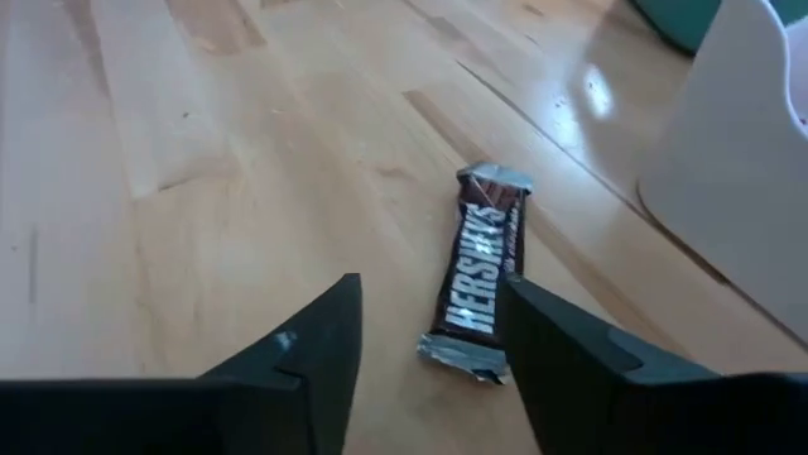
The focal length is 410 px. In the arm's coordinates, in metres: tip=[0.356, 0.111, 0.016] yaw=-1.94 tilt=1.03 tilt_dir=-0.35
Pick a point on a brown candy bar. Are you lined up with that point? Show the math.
Brown candy bar: at (479, 276)
Spot straight below the gripper: (437, 323)
Error right in the image ≈ 0.014 m
Error up in the image ≈ 0.016 m
Image right, in the arm's axes = (cos(yaw), sin(yaw)) = (cos(-1.94), sin(-1.94)) = (-0.361, -0.933)
Image up, in the arm's axes = (-sin(yaw), cos(yaw)) = (0.933, -0.361)
Move = error right × image right + error up × image up = 0.014 × (-0.361, -0.933) + 0.016 × (0.933, -0.361) = (0.010, -0.019) m
Goal = tip + move = (0.356, 0.111) + (0.010, -0.019) = (0.366, 0.092) m
Distance to move = √(0.010² + (-0.019)²) = 0.021 m
Lined up (within 0.02 m)? 0.021 ≥ 0.02, so no
